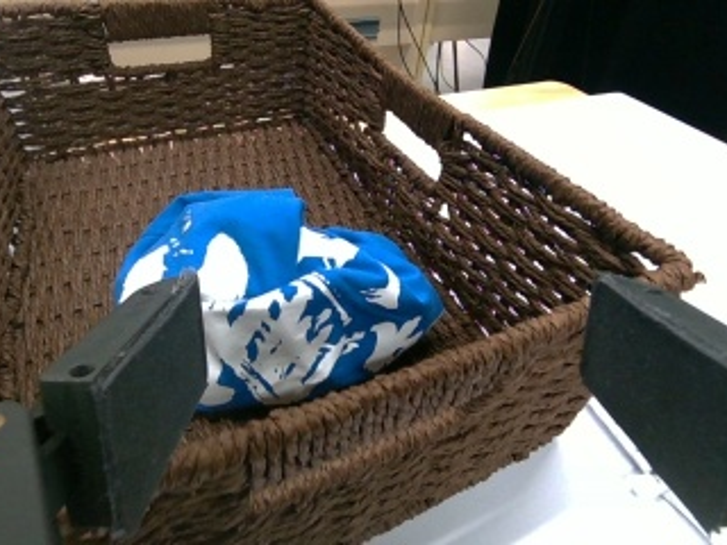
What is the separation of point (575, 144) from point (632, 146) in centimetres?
6.5

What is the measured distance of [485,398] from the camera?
0.551 feet

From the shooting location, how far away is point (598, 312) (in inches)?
3.69

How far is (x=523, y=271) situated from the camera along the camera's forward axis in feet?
0.84

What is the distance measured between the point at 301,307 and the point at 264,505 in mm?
88

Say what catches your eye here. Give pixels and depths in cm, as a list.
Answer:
- brown wicker basket (566,262): 23.2 cm

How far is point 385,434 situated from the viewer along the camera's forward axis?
14.3cm

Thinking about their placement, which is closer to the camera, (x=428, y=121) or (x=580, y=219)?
(x=580, y=219)

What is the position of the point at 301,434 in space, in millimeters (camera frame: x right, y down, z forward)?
(-15, 39, 118)

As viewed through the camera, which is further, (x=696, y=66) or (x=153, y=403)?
(x=696, y=66)

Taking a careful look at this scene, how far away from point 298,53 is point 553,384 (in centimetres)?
36.9

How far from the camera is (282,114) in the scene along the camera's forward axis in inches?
18.74

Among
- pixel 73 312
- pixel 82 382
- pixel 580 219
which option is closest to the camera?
pixel 82 382

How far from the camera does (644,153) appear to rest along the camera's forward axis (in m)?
0.52

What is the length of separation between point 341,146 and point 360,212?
69 millimetres

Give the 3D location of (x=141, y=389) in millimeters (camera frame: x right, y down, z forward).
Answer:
(-32, 17, 71)

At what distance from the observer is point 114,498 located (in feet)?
0.21

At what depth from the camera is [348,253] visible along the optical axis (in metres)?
0.24
